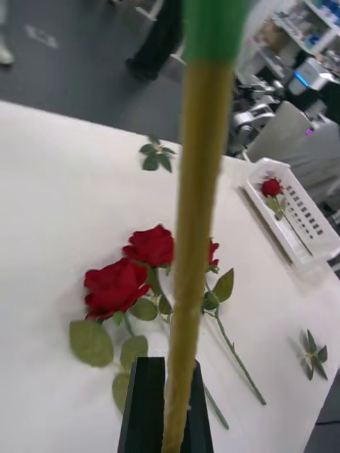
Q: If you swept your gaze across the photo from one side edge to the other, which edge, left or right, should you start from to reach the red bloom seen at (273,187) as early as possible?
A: right
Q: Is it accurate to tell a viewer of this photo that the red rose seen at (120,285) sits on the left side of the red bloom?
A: yes
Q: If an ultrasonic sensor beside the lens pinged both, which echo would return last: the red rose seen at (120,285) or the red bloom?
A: the red bloom
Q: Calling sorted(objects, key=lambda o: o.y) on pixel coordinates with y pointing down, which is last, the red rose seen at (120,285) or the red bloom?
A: the red rose
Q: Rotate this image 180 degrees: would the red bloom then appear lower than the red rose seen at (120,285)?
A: yes
